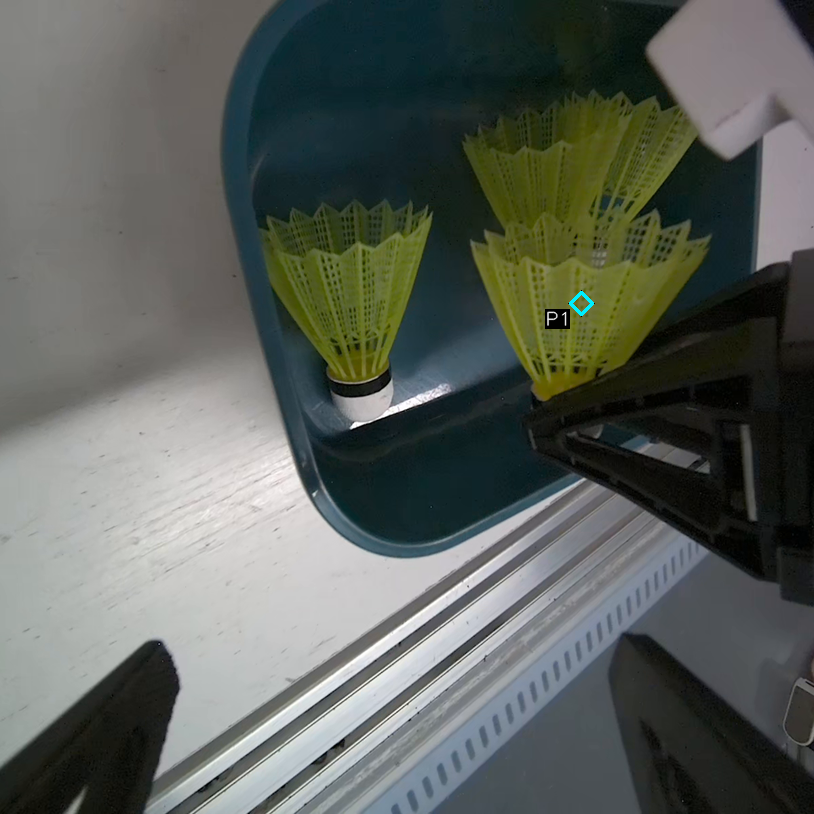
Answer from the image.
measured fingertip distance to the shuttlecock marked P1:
11 centimeters.
